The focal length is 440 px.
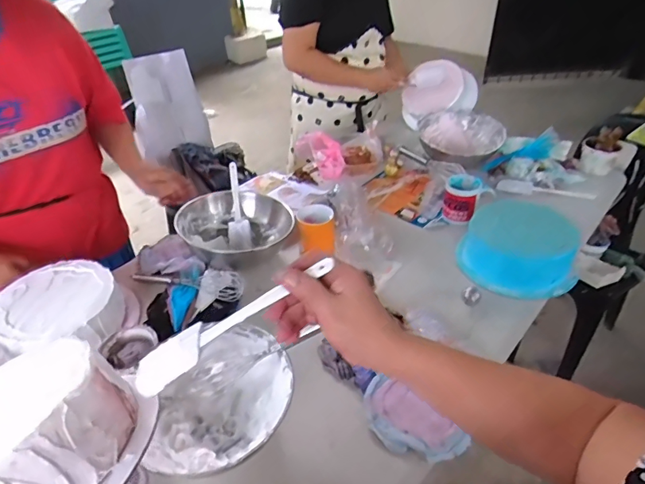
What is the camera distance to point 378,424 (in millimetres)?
641

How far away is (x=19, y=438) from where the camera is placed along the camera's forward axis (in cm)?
33.3

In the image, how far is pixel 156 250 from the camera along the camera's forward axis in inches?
38.20

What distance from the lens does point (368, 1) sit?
4.497ft

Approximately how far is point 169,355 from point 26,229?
69.7cm

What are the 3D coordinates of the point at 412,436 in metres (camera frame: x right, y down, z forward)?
(0.128, 0.276, 0.620)

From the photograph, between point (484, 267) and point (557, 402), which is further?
point (484, 267)

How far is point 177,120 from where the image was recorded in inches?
68.45

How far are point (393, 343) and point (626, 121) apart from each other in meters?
1.609

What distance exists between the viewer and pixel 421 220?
1049mm

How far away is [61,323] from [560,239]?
89.9cm

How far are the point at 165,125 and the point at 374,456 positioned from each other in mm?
1476

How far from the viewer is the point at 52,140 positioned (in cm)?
84.5

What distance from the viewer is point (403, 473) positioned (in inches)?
23.77

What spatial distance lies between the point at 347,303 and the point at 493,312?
1.953 ft

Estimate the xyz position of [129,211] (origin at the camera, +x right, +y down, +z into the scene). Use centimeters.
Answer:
(-98.7, -15.4, 223.9)

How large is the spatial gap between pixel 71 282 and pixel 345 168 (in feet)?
2.350

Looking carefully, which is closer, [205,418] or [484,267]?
[205,418]

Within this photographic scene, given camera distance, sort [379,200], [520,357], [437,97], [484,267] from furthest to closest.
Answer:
1. [520,357]
2. [437,97]
3. [379,200]
4. [484,267]

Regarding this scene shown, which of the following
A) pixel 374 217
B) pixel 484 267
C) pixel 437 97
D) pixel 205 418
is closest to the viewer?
pixel 205 418

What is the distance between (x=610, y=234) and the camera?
1.347 metres

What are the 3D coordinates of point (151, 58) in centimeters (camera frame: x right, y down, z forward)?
(-64.9, -69.6, 165.4)

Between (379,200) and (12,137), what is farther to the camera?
(379,200)
